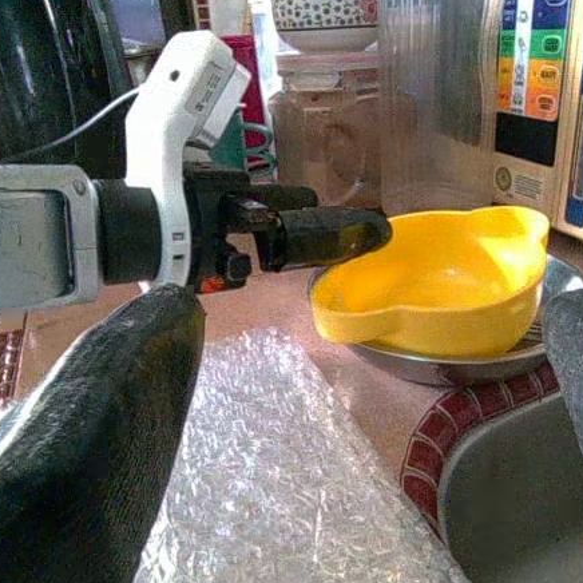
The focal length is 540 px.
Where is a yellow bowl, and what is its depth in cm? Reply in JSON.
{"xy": [452, 289], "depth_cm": 32.5}
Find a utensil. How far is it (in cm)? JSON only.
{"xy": [437, 372], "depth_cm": 26.3}
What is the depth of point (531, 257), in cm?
28.9
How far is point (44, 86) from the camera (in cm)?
41.7
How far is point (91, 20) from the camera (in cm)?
37.0
